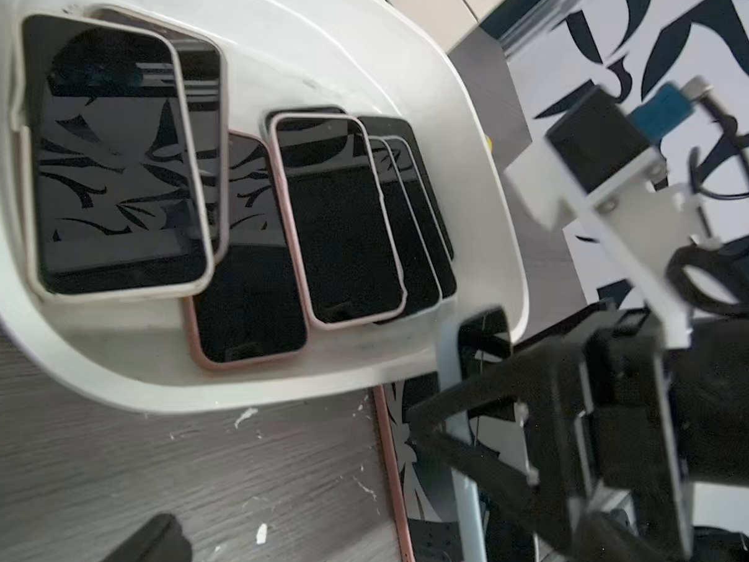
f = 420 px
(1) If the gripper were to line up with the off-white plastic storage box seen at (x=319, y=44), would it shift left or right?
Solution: Left.
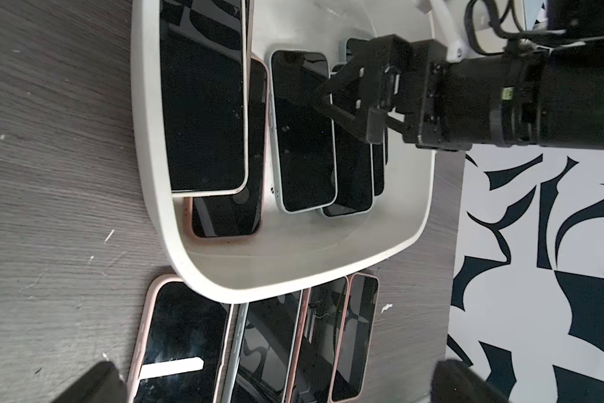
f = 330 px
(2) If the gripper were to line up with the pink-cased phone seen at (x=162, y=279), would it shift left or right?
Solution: Left.
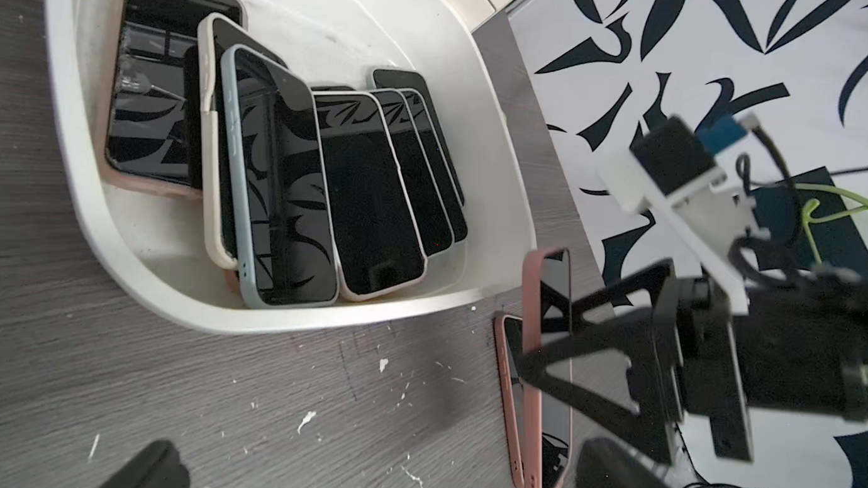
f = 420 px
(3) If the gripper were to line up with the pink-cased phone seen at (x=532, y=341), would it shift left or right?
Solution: Right.
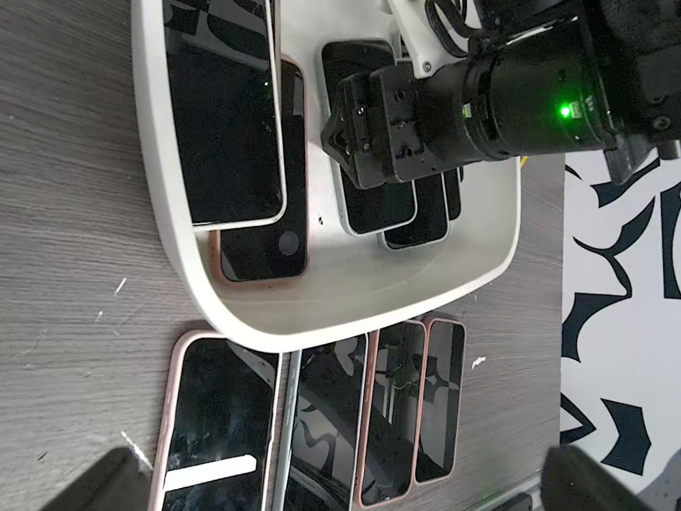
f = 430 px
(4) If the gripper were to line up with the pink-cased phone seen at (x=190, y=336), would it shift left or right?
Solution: Left.
